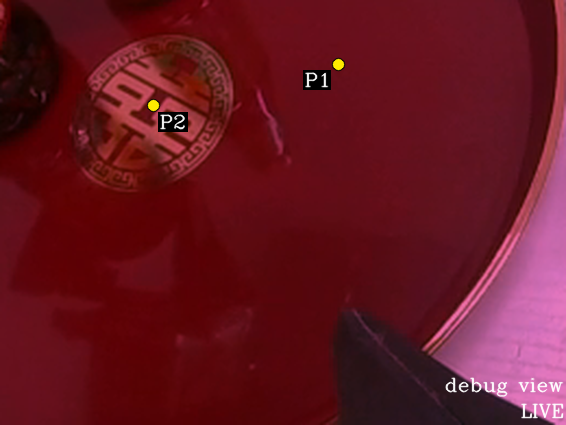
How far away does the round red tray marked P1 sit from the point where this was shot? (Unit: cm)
31.2 cm
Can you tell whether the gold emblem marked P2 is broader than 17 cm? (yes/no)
No
